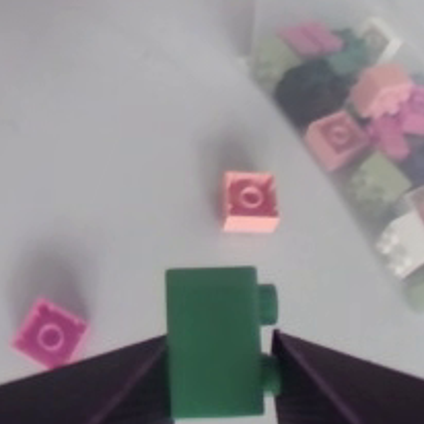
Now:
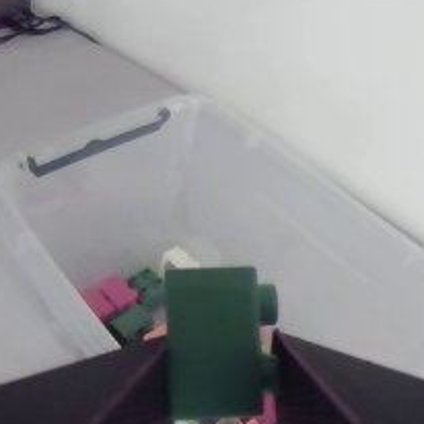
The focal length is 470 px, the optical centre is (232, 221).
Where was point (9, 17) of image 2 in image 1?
out of view
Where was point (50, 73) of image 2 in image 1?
out of view
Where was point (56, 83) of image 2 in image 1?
out of view
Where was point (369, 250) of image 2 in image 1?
out of view
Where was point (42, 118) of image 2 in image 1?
out of view
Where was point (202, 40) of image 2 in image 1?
out of view
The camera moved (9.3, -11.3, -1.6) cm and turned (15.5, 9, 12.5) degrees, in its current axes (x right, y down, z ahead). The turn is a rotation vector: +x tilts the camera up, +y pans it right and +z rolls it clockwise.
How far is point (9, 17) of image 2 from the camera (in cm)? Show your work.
In image 1: out of view, so can't triangulate
Depth: about 81.0 cm
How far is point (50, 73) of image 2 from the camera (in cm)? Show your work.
In image 1: out of view, so can't triangulate
Depth: about 70.4 cm
